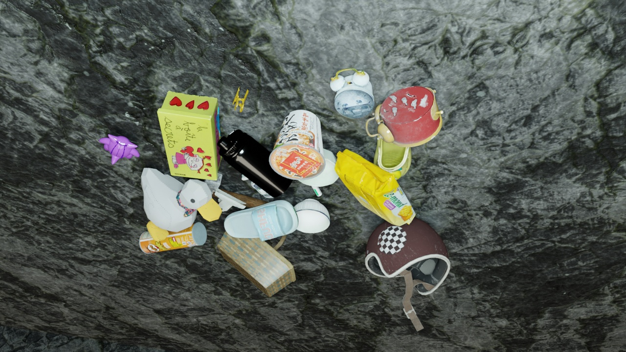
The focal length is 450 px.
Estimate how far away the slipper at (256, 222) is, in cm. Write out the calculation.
Edge pixels: (226, 232), (296, 213)
Actual size across the view ≈ 20.4 cm
Apparent size = √((296 − 226)² + (232 − 213)²) = 73 px
Depth = focal length × actual size / apparent size = 450 × 20.4 / 73 = 125.8 cm
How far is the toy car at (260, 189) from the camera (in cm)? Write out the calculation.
Edge pixels: (249, 181), (272, 198)
Actual size across the view ≈ 7.8 cm
Apparent size = √((272 − 249)² + (198 − 181)²) = 29 px
Depth = focal length × actual size / apparent size = 450 × 7.8 / 29 = 121.0 cm
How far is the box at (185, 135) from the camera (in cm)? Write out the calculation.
Edge pixels: (187, 94), (187, 177)
Actual size across the view ≈ 19.7 cm
Apparent size = 177 − 94 = 83 px
Depth = focal length × actual size / apparent size = 450 × 19.7 / 83 = 106.8 cm
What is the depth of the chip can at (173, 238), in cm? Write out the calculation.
Edge pixels: (139, 243), (206, 232)
Actual size across the view ≈ 22.4 cm
Apparent size = √((206 − 139)² + (243 − 232)²) = 68 px
Depth = focal length × actual size / apparent size = 450 × 22.4 / 68 = 148.2 cm
